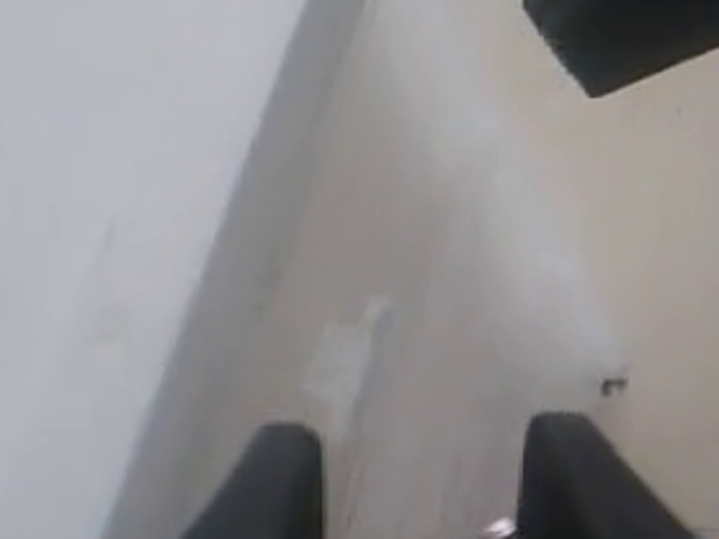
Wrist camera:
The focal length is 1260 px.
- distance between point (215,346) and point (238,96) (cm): 4.1
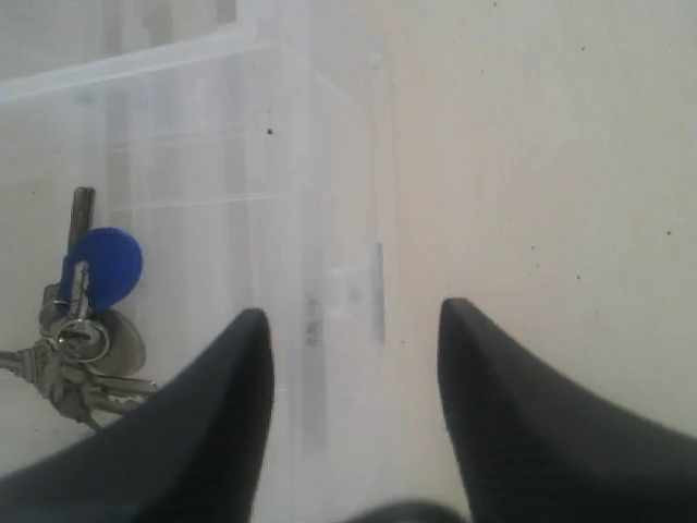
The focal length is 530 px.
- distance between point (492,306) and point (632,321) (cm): 6.6
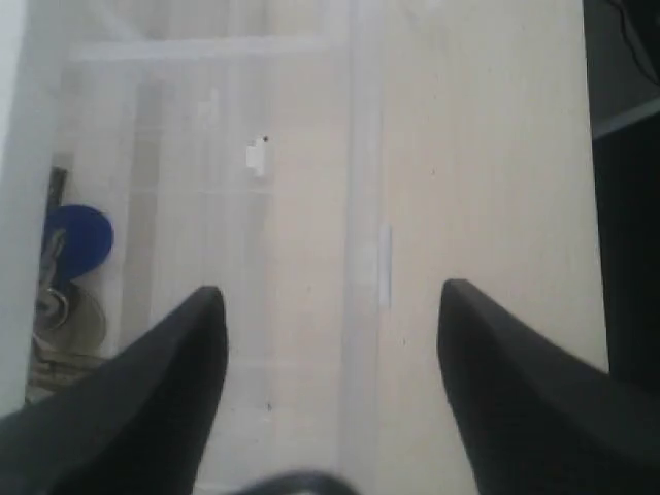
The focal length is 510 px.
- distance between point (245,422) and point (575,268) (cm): 23.2
